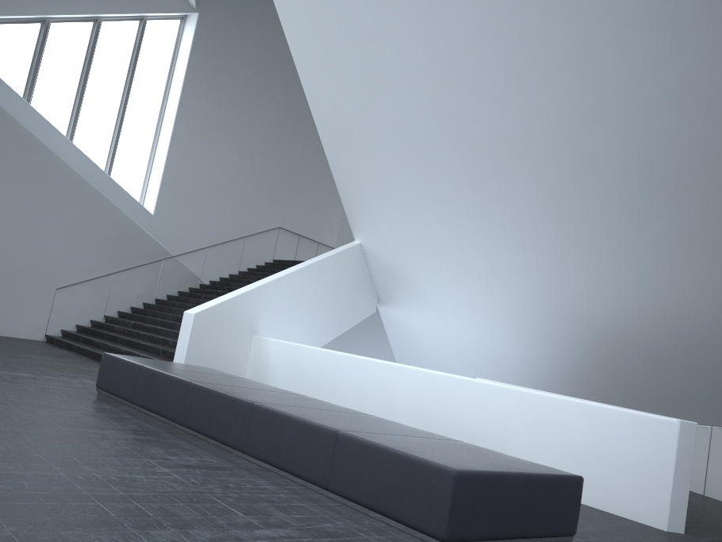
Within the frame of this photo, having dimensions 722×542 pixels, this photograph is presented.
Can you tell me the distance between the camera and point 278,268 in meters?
21.6

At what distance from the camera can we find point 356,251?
55.0ft

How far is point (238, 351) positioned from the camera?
42.0 ft

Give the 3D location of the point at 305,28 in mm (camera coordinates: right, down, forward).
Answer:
(-1009, -4380, 12597)

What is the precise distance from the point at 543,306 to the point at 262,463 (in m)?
7.82

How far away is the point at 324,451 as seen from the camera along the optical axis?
5259 mm

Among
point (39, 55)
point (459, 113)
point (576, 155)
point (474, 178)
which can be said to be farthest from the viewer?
point (39, 55)

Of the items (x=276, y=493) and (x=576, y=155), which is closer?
(x=276, y=493)

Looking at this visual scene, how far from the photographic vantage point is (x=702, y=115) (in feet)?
24.8

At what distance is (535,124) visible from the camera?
963cm

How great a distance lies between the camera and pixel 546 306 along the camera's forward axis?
40.6 ft

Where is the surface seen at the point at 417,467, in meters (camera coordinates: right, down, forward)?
(0.37, 1.27, 4.57)

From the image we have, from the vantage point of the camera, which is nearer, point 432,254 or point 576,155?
point 576,155

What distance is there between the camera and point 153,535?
12.5 feet

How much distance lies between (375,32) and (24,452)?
828 cm

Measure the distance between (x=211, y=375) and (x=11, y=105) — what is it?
34.7 feet

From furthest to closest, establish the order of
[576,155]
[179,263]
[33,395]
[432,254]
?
1. [179,263]
2. [432,254]
3. [576,155]
4. [33,395]

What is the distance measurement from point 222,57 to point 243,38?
1110 mm

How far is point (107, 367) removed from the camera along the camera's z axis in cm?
847

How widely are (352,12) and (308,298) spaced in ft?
20.0

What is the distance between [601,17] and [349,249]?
30.9 feet

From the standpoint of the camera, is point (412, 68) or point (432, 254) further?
point (432, 254)

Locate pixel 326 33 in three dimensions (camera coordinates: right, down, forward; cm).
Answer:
(-60, -413, 1217)
